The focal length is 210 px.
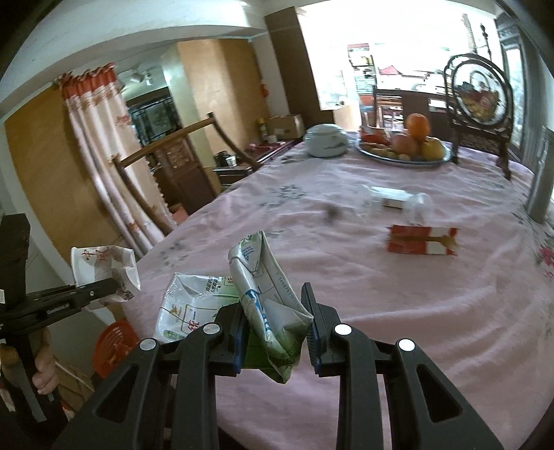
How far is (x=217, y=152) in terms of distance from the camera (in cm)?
199.6

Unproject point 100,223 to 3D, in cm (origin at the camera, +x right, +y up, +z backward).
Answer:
(-134.4, 9.2, -120.3)

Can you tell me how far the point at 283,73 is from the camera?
199.0 cm

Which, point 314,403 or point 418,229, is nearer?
point 314,403

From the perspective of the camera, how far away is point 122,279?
198 mm

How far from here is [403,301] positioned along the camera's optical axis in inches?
8.18

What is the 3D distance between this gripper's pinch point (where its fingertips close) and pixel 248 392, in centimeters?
12.1

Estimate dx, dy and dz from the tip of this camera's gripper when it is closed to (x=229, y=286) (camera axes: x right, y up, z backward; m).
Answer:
(-0.033, 0.003, -0.007)

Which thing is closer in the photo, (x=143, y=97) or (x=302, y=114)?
(x=302, y=114)

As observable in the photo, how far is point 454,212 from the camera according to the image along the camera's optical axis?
28.9 centimetres

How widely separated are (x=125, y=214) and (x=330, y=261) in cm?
165.3

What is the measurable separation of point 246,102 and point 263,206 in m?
2.241

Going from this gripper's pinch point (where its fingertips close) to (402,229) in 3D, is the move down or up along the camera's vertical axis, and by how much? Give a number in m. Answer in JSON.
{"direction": "up", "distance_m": 0.045}

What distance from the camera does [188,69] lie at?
1.395 m

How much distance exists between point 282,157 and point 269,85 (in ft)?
7.329

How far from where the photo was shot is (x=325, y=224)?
351mm

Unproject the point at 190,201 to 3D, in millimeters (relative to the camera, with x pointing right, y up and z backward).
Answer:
(-403, 158, -918)

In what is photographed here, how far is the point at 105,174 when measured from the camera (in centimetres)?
111.7

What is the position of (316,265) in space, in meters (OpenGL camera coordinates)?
(0.052, -0.041, -0.285)

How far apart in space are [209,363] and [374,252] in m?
0.269

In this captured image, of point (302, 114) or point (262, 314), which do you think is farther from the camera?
point (302, 114)

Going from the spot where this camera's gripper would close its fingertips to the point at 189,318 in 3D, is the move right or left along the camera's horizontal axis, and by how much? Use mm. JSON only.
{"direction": "left", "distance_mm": 56}

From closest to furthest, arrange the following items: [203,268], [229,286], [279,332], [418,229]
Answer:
[279,332] < [229,286] < [418,229] < [203,268]

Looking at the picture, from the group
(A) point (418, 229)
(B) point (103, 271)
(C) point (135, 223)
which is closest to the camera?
(B) point (103, 271)

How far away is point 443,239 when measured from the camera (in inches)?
9.27

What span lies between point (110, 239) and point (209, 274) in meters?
1.555

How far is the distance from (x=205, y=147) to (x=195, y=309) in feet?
7.212
